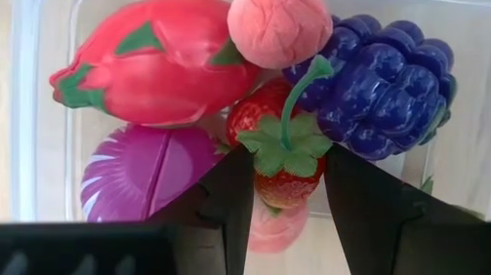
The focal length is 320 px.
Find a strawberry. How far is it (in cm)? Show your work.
Pixel: (287, 144)
Opposite edges: (268, 83), (320, 176)
Apparent span = √((320 − 268)² + (176 − 83)²) = 107 px
True span ≈ 3.6 cm
Depth = focal length × true span / apparent span = 320 × 3.6 / 107 = 10.8 cm
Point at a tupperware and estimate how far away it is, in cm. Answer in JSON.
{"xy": [489, 3], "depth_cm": 13.2}
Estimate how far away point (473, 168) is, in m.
0.140
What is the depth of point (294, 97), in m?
0.099
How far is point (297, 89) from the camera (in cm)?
9.8
